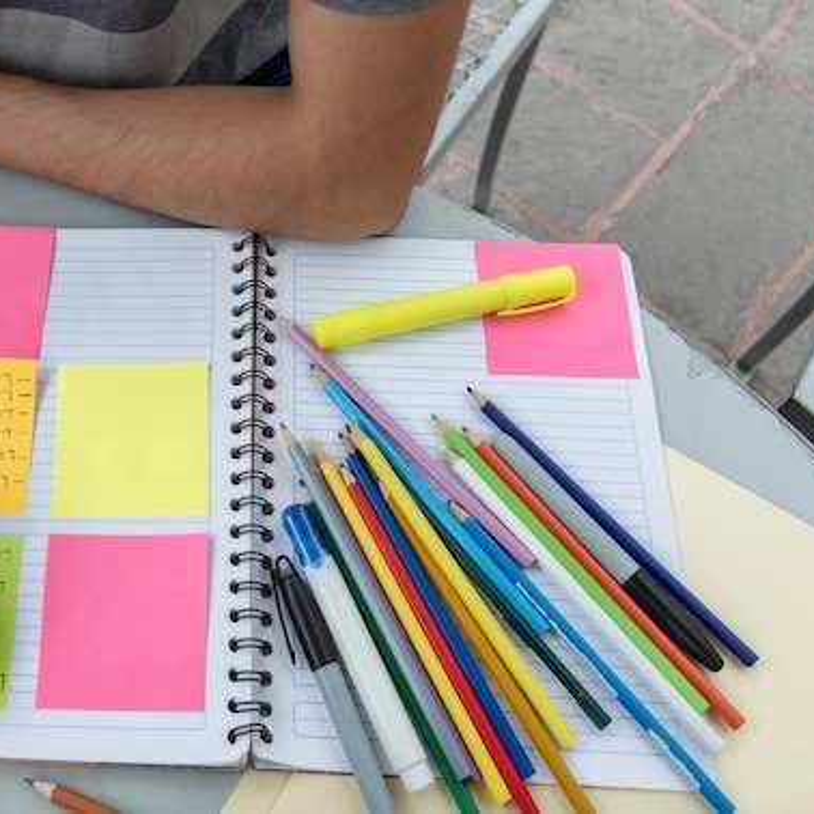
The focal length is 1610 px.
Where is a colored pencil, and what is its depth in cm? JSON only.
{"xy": [433, 660], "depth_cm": 70.7}
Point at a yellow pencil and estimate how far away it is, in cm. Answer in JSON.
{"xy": [416, 632], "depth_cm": 71.2}
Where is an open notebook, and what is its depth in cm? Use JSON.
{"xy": [192, 474], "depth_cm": 77.0}
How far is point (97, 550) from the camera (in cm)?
75.1
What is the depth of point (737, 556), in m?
0.75
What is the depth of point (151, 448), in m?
0.78
